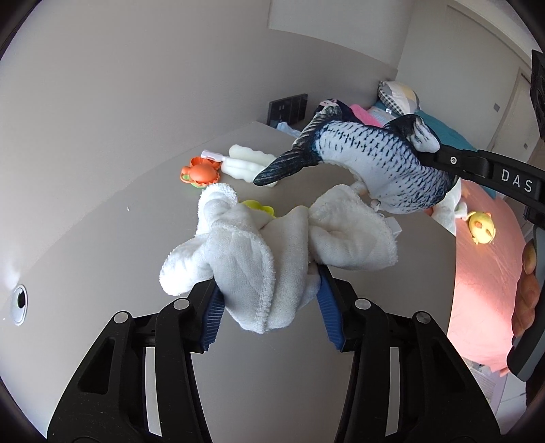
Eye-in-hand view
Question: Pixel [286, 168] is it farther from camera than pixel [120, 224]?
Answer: No

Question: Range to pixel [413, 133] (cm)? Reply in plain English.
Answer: It's roughly 12.0 cm from the lens.

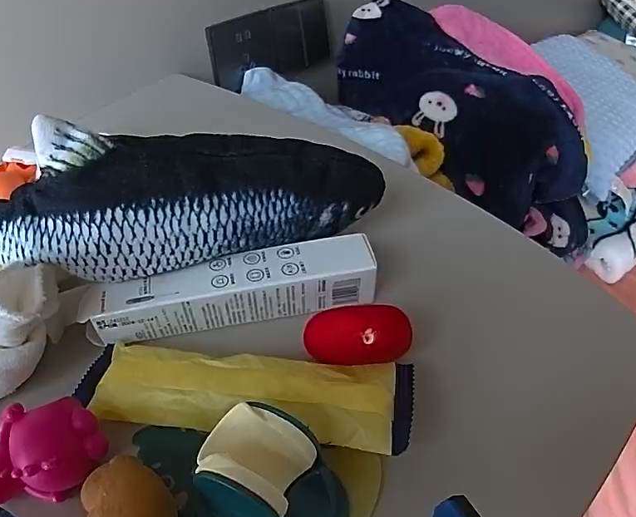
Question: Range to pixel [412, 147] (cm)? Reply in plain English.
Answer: It's roughly 47.4 cm from the lens.

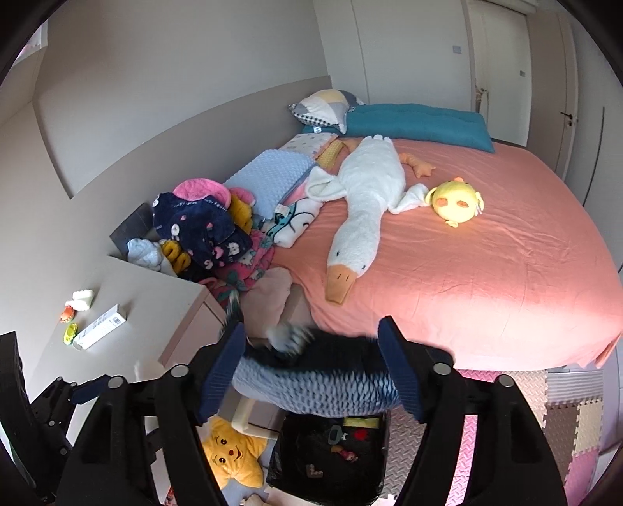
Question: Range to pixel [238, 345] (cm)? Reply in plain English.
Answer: It's roughly 10.6 cm from the lens.

